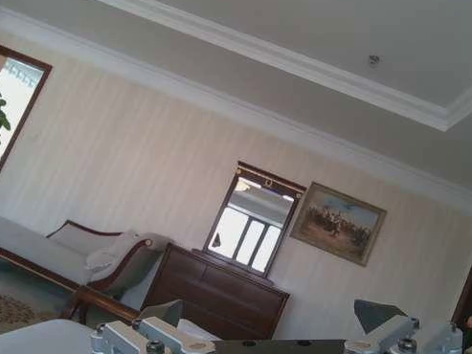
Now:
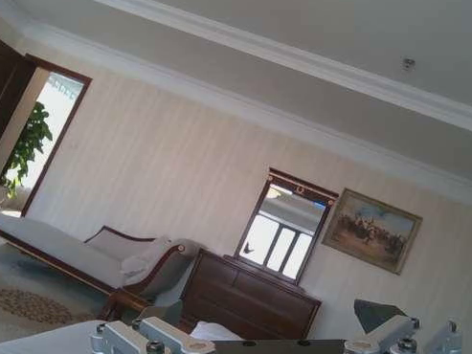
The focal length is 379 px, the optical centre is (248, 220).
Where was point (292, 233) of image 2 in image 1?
[261, 226]
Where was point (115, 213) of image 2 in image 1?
[79, 207]
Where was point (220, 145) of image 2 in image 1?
[188, 138]
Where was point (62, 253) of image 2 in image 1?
[23, 248]
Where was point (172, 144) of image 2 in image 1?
[139, 136]
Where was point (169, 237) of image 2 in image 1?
[137, 231]
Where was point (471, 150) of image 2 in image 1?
[432, 146]
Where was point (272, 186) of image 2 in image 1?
[241, 179]
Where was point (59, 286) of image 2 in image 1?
[20, 283]
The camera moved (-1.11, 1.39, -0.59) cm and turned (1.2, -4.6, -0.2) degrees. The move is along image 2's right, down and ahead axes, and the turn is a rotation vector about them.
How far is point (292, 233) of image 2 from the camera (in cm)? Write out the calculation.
In image 1: (261, 226)
Lens distortion: small
With the camera's turn undone = (261, 226) rotated by (-1.2, 4.6, 0.2) degrees = (292, 234)
Parallax in y = 234 - 233 = 1 px, too small to triangulate
Depth by eye: about 375.7 cm
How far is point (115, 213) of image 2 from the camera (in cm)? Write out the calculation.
In image 1: (79, 207)
Lens distortion: small
With the camera's turn undone = (79, 207) rotated by (-1.2, 4.6, 0.2) degrees = (114, 215)
Parallax in y = 215 - 213 = 2 px, too small to triangulate
Depth by eye: about 403.7 cm
